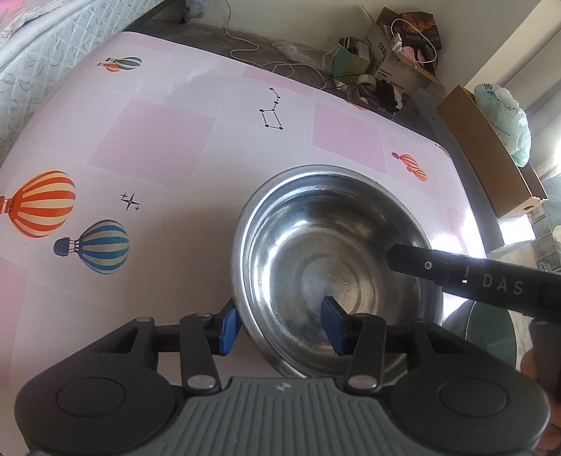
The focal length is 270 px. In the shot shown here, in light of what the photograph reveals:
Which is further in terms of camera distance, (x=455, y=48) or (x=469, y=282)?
(x=455, y=48)

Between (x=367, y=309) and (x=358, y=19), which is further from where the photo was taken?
(x=358, y=19)

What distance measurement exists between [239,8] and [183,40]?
378mm

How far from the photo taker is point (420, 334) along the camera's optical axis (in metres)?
0.076

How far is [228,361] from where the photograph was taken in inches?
6.31

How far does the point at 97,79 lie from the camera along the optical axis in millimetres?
225

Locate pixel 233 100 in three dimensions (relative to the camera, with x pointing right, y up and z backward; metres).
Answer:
(-0.052, 0.143, -0.278)

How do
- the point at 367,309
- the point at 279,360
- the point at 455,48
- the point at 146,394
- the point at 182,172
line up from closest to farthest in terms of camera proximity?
the point at 146,394 < the point at 279,360 < the point at 367,309 < the point at 182,172 < the point at 455,48

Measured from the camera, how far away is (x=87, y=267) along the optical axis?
0.156 m

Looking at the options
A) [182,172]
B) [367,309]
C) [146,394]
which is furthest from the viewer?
[182,172]

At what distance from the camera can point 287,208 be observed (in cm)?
16.2

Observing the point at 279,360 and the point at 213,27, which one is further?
the point at 213,27

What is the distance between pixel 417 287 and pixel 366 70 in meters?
1.348

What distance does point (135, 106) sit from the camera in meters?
0.228

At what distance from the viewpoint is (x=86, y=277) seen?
0.152 m

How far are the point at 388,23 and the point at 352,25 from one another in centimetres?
21.2

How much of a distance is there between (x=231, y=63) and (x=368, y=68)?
3.800ft

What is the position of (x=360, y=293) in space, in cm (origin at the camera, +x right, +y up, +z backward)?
(5.5, -4.4, -17.7)

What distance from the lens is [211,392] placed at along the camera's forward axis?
55mm

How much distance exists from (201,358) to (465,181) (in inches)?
30.35

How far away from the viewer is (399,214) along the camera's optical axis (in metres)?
0.181

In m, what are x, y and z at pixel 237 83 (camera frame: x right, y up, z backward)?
(-0.053, 0.175, -0.295)

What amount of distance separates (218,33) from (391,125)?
1362 millimetres
